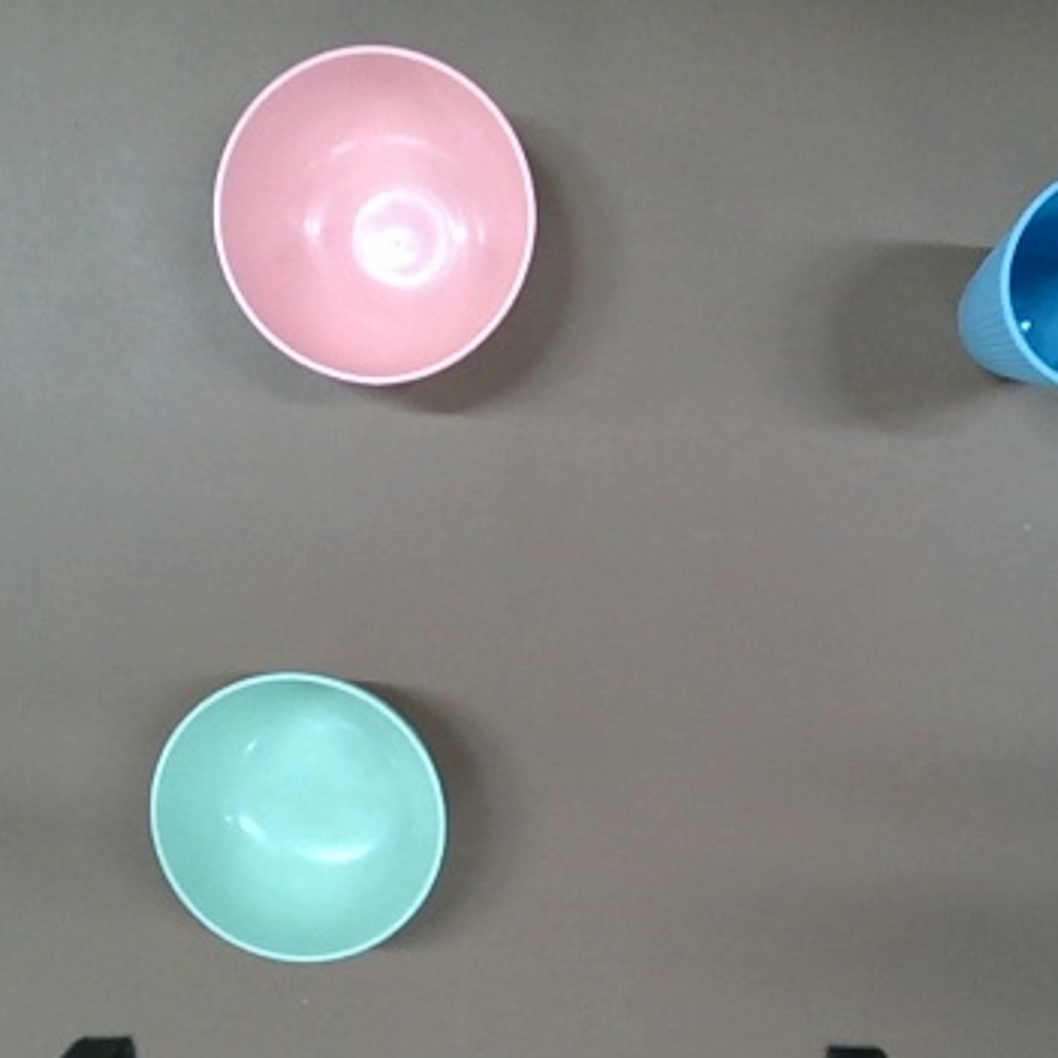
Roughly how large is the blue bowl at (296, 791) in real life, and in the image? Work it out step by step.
Physical size ≈ 13.6 cm
Edges: (152, 816), (444, 816)
Apparent size = 444 − 152 = 292 px
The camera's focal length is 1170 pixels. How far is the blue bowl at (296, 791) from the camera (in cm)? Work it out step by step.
Distance = focal length × physical size ÷ apparent size = 1170 × 13.6 ÷ 292 = 54.5 cm
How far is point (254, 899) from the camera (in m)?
0.56
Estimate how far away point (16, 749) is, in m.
0.59
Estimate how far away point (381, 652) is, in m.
0.57
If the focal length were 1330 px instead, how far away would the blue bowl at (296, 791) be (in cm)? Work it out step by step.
Distance = focal length × physical size ÷ apparent size = 1330 × 13.6 ÷ 292 = 61.9 cm
